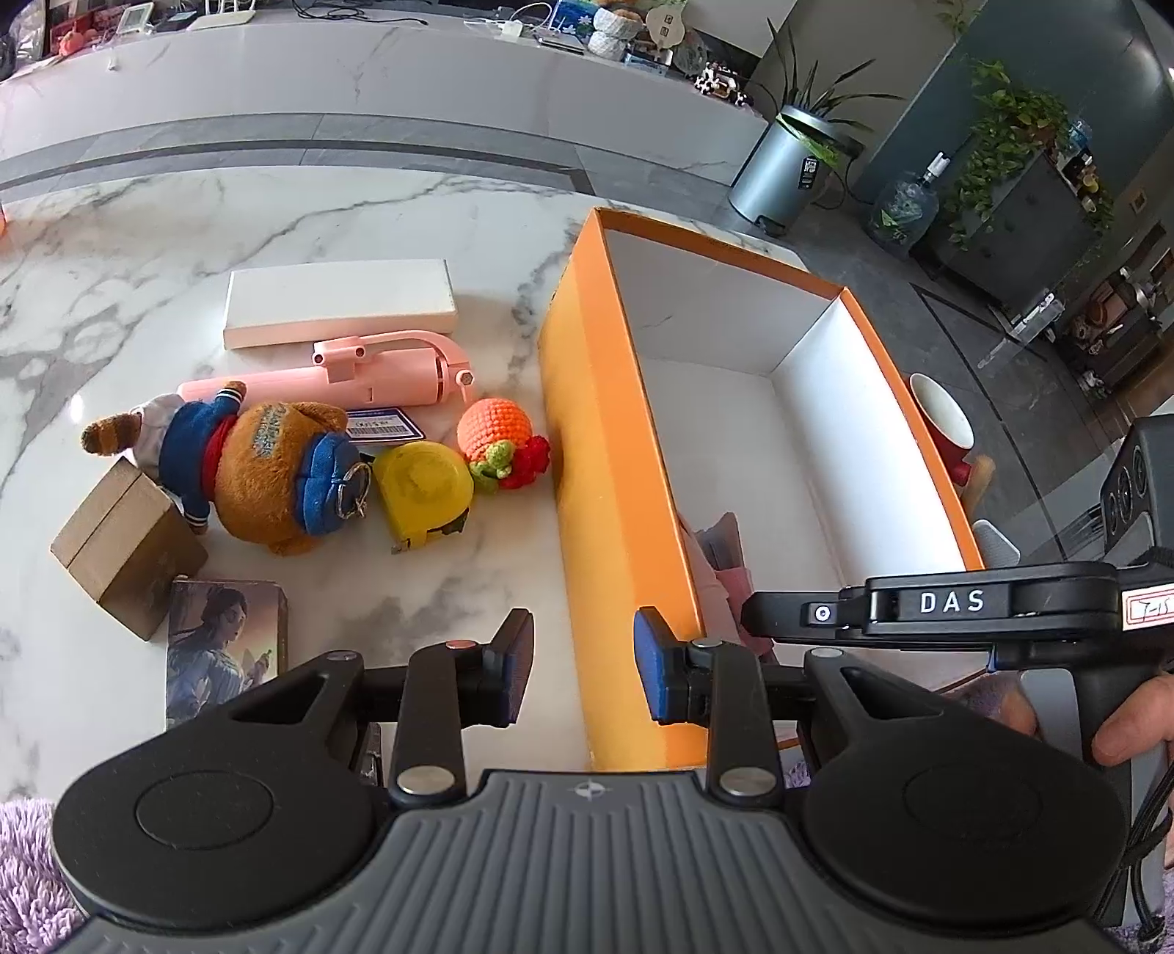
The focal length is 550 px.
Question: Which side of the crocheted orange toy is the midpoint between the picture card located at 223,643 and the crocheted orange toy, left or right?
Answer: left

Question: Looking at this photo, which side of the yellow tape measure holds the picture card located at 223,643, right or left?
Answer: left

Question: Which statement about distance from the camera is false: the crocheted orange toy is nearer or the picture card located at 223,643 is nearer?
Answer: the crocheted orange toy is nearer

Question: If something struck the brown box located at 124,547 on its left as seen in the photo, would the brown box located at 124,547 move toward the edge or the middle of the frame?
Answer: the middle

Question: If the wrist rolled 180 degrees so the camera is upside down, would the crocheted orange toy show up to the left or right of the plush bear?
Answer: left

